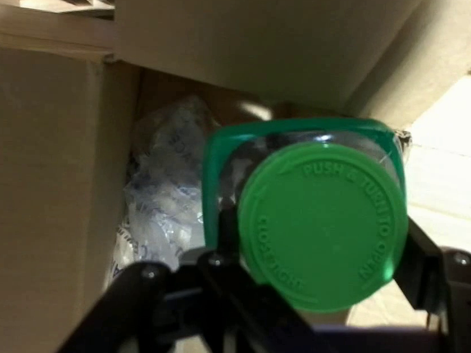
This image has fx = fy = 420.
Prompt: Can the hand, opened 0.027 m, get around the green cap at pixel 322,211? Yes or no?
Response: No.

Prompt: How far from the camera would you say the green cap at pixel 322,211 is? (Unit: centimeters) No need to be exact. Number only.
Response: 14

